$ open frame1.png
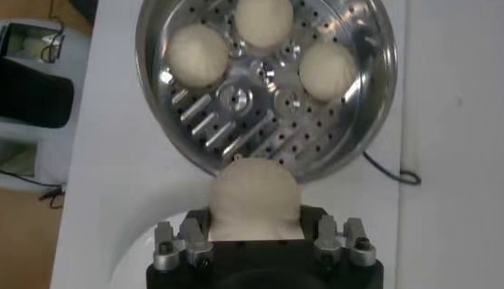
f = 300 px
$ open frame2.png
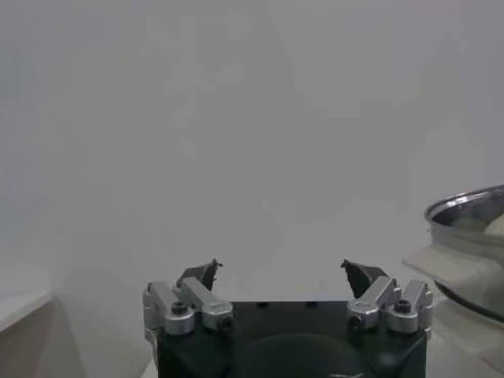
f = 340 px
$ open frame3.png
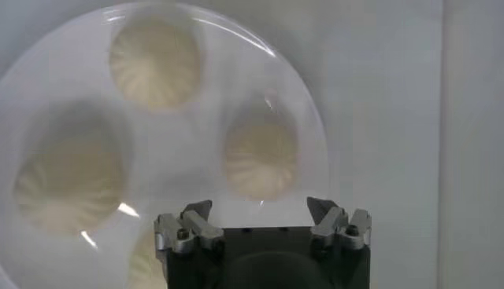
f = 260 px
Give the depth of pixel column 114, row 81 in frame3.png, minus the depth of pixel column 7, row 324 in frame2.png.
-30.4 cm.

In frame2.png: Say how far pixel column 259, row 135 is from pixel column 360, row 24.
Around 26.1 cm.

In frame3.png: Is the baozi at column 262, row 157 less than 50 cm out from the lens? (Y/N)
Y.

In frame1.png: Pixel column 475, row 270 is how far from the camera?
Around 56.0 cm.

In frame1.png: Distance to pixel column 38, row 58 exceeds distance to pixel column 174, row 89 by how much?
Around 68.1 cm.

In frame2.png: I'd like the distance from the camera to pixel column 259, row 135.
Around 60.4 cm.

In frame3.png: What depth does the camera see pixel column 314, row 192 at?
Around 28.8 cm.

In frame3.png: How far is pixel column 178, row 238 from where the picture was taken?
Around 14.6 cm.

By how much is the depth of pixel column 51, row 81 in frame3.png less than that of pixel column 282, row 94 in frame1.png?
17.8 cm.

